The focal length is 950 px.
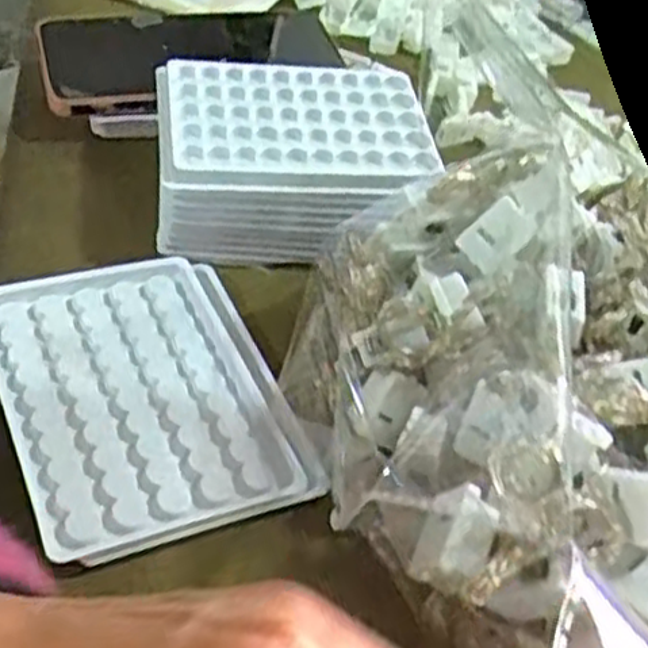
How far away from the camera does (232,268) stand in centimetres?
44.7

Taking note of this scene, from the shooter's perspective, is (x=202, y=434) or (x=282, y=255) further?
(x=282, y=255)

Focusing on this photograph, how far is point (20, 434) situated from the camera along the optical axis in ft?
1.150

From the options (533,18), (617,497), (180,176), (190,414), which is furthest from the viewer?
(533,18)

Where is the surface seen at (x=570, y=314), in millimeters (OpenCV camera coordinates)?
(82, -3, 324)

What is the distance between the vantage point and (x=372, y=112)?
454mm

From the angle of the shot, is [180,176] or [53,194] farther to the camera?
[53,194]

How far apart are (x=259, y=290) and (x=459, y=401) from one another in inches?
5.59

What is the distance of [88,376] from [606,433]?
0.659 ft

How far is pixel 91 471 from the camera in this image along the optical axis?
34.3 cm

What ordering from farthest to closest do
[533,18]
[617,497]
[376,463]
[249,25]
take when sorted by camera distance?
1. [533,18]
2. [249,25]
3. [376,463]
4. [617,497]

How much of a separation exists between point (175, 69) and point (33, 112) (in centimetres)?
10.1

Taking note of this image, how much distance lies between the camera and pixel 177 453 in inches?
14.00

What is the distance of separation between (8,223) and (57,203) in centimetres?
3.3

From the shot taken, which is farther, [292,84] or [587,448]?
[292,84]

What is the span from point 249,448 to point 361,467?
4.8 cm

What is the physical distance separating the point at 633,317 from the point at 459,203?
3.06 inches

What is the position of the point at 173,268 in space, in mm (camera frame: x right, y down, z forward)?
(-68, -25, 423)

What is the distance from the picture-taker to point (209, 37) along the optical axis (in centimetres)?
55.5

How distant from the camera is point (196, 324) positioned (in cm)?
40.6

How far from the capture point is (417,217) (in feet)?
1.219

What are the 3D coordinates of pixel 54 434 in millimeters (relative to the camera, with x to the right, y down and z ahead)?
(-101, 42, 351)

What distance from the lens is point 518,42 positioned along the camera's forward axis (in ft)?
1.967
